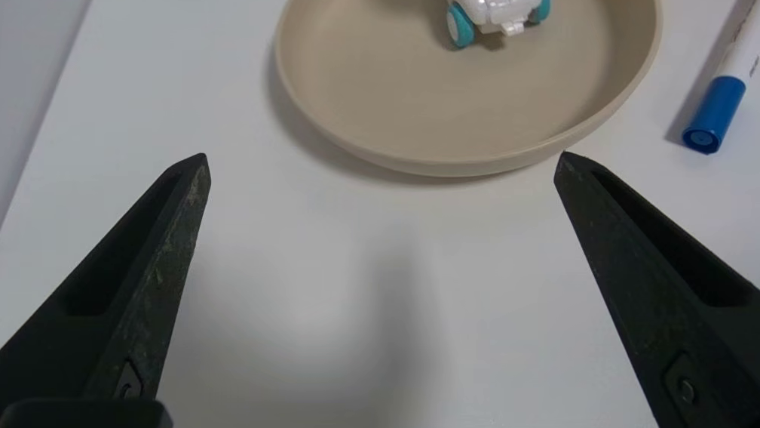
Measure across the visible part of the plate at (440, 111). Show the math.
Actual span ≈ 20.1 cm
Edges: (275, 43), (658, 43)
Span in the image = 658 - 275 = 383 px
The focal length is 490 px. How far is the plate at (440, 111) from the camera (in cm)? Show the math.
Distance = focal length · actual span / span in the image = 490 · 20.1 / 383 = 25.7 cm
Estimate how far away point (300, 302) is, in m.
0.235
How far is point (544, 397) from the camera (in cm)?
19.3
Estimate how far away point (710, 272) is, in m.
0.081
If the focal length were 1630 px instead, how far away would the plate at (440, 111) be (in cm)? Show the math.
Distance = focal length · actual span / span in the image = 1630 · 20.1 / 383 = 85.5 cm
